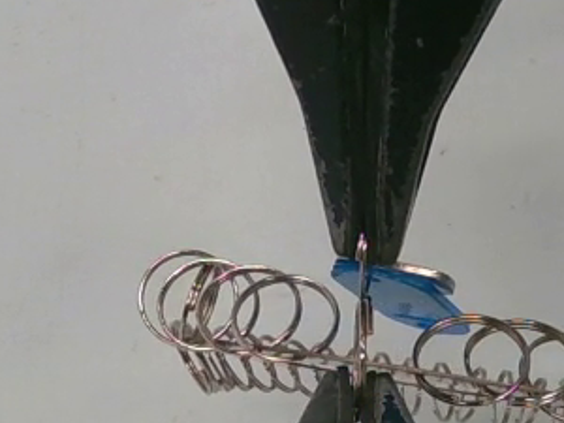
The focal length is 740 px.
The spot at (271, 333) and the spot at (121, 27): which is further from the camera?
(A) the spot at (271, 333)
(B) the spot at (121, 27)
(B) the spot at (121, 27)

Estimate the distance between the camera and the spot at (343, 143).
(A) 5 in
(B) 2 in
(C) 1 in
(A) 5 in

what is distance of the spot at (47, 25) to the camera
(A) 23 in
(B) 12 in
(A) 23 in

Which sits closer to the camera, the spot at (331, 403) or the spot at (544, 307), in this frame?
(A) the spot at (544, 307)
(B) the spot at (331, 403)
(B) the spot at (331, 403)

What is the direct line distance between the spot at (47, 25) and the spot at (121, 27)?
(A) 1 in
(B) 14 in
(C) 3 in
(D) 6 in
(C) 3 in

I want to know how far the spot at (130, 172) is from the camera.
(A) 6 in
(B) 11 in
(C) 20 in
(C) 20 in

